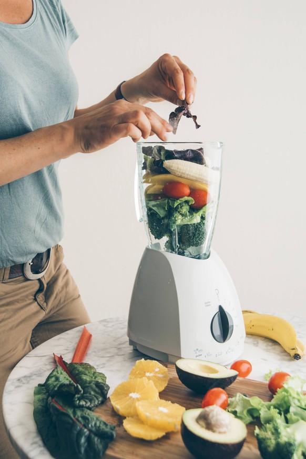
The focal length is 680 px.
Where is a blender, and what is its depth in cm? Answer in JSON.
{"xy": [182, 258], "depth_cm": 114.3}
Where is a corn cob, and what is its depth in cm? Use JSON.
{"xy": [191, 171], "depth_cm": 113.1}
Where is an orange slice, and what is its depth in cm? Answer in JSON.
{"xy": [132, 395], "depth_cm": 99.2}
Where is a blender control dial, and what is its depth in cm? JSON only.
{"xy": [222, 326], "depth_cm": 115.8}
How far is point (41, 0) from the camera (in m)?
1.370
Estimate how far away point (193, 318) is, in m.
1.125
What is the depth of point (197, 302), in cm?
113.1
